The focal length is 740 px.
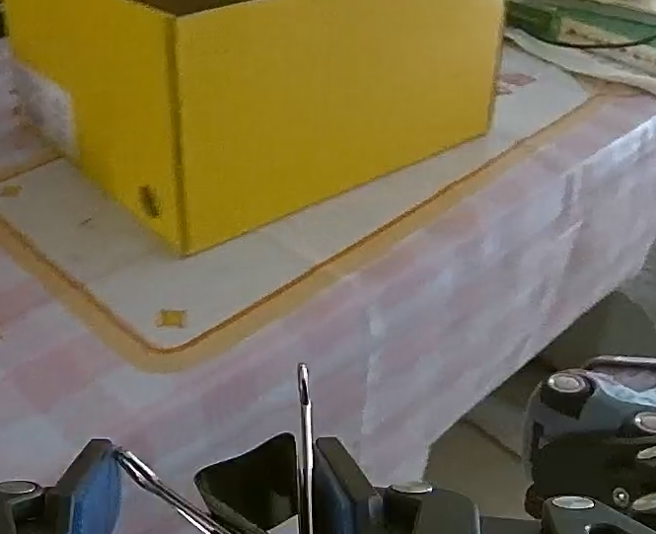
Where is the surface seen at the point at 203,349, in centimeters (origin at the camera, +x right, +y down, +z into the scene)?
(-5.1, 3.4, 29.8)

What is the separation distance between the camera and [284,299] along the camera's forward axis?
32.8cm

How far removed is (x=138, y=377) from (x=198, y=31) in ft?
0.468

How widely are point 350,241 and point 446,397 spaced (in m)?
0.139

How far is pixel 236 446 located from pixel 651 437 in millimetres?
184

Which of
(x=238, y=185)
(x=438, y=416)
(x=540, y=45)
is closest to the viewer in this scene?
(x=238, y=185)

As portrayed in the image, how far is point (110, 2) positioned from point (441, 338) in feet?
0.793

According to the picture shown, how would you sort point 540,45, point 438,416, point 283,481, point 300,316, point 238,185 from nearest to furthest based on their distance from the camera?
point 283,481 < point 300,316 < point 238,185 < point 438,416 < point 540,45

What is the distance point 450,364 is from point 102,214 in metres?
0.216

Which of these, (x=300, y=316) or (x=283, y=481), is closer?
(x=283, y=481)

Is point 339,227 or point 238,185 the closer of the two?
point 238,185

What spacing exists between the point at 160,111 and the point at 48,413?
0.449 feet

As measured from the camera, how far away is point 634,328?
1.082 metres

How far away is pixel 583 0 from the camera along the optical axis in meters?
0.649

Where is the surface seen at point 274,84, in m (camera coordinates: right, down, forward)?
(-0.023, -0.084, 0.332)

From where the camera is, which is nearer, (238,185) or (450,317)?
(238,185)

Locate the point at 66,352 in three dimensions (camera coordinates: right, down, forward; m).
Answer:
(-0.107, 0.036, 0.289)

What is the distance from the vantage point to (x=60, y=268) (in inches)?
13.21

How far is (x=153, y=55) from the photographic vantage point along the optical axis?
11.76 inches

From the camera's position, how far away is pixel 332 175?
15.37 inches

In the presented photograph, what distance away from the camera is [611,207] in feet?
1.761

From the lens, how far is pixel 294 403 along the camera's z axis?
0.320 meters

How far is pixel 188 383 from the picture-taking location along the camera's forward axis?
11.11 inches
